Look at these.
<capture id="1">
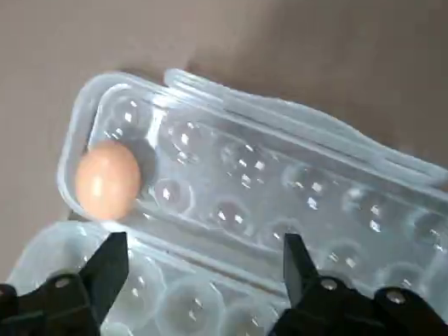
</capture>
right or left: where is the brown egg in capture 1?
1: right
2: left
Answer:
2: left
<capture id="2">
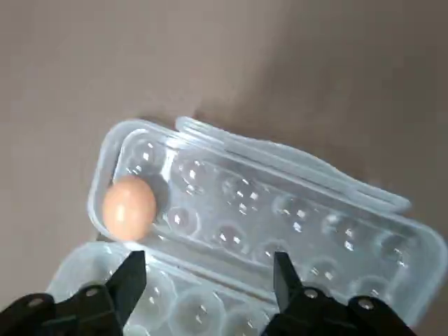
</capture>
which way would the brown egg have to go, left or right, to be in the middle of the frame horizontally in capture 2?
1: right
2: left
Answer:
1: right
